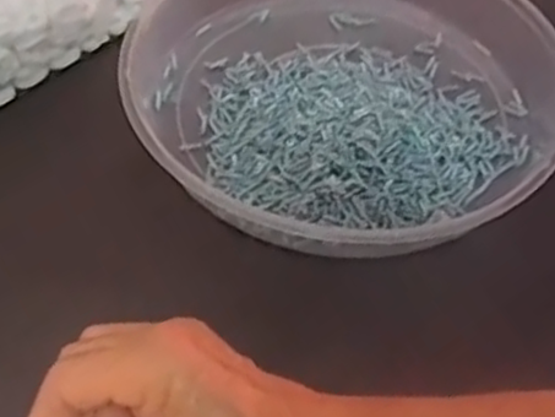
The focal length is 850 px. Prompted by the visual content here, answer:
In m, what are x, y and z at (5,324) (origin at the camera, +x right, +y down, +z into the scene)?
(-0.125, 0.053, 0.390)

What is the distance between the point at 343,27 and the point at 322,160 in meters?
0.141

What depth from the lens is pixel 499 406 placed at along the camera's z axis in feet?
1.067

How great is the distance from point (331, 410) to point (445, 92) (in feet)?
0.803

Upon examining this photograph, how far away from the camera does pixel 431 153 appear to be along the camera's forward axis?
449mm

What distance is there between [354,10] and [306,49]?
0.046 metres

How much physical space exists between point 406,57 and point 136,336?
285mm

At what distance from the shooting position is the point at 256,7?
53.1 centimetres

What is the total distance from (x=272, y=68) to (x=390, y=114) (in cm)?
9.6

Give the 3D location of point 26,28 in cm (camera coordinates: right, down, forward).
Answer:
(-13.1, -9.3, 44.9)

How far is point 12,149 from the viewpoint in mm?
449

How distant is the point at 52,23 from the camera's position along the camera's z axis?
1.516 ft

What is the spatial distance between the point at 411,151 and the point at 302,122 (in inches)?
2.28

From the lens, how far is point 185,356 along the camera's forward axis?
300 millimetres

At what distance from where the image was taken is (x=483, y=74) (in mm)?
506

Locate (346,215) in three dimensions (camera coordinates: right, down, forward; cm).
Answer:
(3.4, 0.4, 42.4)

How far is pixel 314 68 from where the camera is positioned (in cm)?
49.4

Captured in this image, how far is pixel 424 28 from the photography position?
0.538 meters
